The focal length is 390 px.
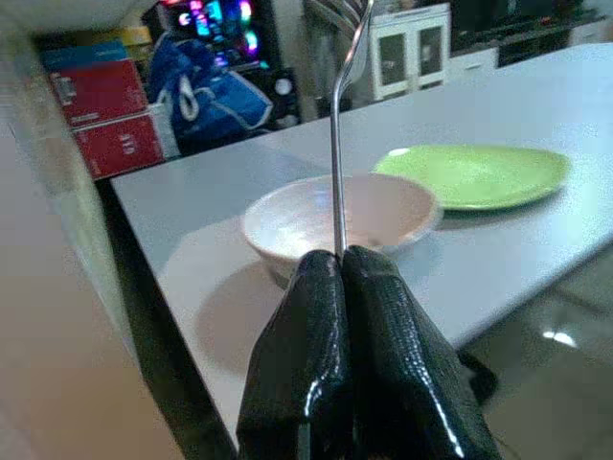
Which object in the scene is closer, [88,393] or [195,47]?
[88,393]

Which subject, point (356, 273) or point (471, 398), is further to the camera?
point (356, 273)

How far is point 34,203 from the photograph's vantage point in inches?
10.09

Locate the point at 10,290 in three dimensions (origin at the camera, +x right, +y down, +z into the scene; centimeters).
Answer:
(-21.0, 4.0, 27.1)

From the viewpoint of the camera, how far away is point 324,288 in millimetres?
74

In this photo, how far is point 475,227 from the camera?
0.400 metres

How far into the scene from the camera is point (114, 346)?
1.072 feet

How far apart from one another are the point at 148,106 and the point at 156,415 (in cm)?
63.5

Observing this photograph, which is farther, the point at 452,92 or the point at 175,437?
the point at 452,92

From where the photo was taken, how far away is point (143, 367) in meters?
0.377

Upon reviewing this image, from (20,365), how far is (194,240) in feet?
0.700

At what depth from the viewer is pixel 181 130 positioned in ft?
2.852

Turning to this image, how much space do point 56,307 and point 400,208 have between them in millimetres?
284

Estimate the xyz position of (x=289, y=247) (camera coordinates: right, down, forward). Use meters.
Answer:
(-0.018, 0.013, 0.358)

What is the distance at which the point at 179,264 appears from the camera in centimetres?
42.3

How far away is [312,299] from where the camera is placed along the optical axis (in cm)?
7.1

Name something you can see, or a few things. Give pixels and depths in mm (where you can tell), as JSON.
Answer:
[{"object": "blue bag", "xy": [215, 90], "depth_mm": 907}, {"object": "metal fork", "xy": [333, 163]}]

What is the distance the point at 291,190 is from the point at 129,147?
558 millimetres
